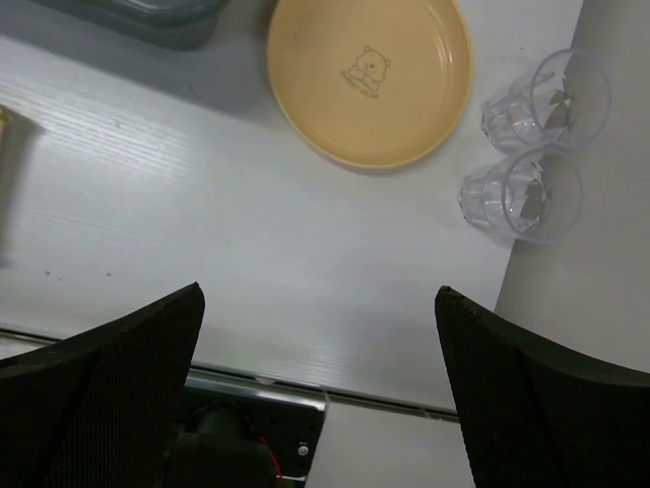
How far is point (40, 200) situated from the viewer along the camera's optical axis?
13.50 inches

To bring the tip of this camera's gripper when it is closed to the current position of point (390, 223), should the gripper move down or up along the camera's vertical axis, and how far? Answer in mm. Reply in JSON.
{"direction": "up", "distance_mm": 37}

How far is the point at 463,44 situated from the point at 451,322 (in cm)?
35.5

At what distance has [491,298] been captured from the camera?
44.0 cm

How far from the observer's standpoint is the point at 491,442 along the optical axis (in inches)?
3.72

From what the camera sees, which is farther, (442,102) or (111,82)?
(442,102)

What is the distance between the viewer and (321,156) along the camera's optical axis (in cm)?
39.0

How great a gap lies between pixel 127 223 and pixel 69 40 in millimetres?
162

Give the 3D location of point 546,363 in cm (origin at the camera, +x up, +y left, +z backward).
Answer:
(-2.3, -4.1, -7.6)

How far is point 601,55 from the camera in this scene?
41.4 centimetres

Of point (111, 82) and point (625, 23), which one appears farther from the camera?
point (625, 23)

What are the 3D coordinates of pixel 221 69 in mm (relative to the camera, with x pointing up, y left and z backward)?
(158, 103, -365)

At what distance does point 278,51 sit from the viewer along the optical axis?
36.5 cm

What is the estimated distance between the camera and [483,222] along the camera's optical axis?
0.407 metres

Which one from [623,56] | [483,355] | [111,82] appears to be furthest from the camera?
[623,56]

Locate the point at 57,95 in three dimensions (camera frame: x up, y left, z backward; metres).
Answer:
(0.125, 0.238, -0.338)

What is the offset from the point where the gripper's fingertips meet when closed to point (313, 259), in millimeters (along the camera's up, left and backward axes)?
(1, 15, -247)

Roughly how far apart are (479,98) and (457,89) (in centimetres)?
3.9

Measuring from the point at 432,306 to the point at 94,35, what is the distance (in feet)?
1.337

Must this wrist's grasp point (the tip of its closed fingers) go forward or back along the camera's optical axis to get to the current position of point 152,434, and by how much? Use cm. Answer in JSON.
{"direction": "back", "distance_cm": 4.2}

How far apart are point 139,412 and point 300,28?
0.365 meters

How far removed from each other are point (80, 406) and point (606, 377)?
0.313 feet

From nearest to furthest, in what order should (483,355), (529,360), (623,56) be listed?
(529,360) < (483,355) < (623,56)

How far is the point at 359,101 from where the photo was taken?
39.2 cm

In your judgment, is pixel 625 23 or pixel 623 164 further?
pixel 625 23

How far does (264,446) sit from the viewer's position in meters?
0.298

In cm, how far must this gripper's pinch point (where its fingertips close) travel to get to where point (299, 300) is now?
25.3
